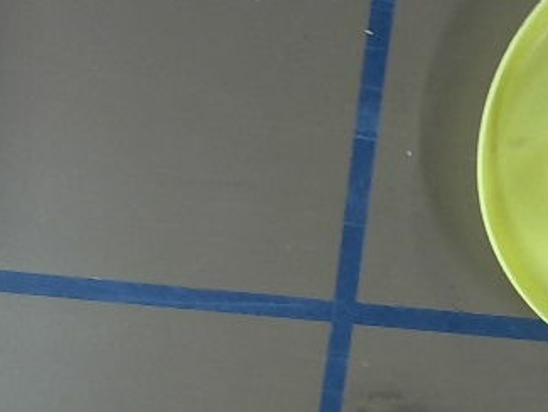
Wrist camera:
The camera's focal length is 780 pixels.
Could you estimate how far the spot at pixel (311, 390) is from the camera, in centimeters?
34.6 centimeters.
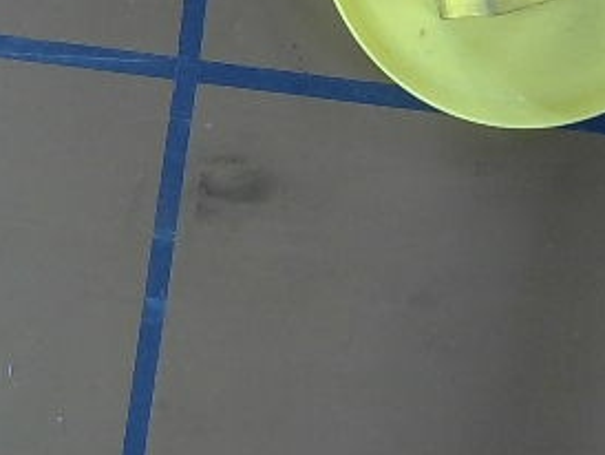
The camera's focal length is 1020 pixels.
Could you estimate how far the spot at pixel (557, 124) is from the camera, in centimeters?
44.7 centimeters.
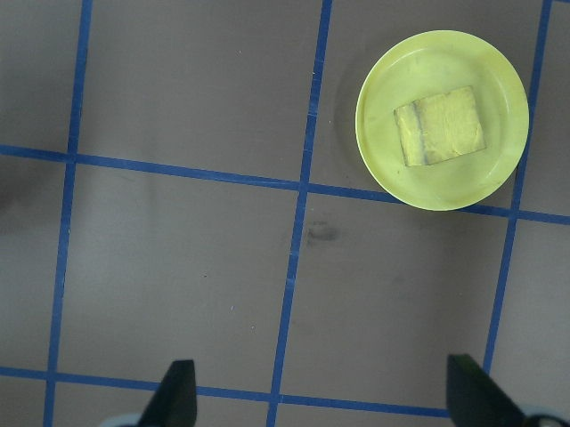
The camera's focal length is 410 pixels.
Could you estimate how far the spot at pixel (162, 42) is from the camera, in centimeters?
41.9 centimeters.
